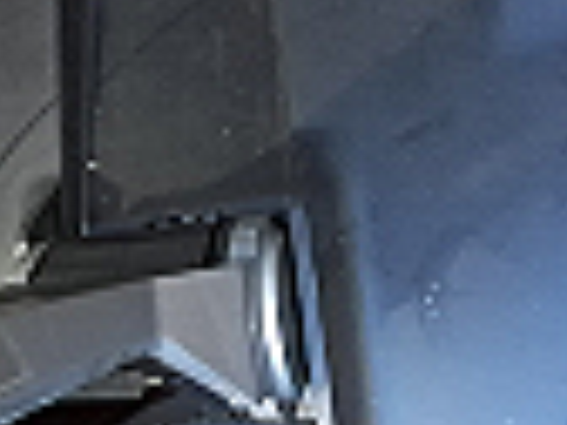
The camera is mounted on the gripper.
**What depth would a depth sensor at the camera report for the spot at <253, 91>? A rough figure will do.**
462 millimeters

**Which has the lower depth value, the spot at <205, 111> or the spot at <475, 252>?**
the spot at <475, 252>

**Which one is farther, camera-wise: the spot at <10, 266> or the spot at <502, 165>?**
the spot at <10, 266>

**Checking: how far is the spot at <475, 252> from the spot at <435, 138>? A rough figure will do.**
77 millimeters

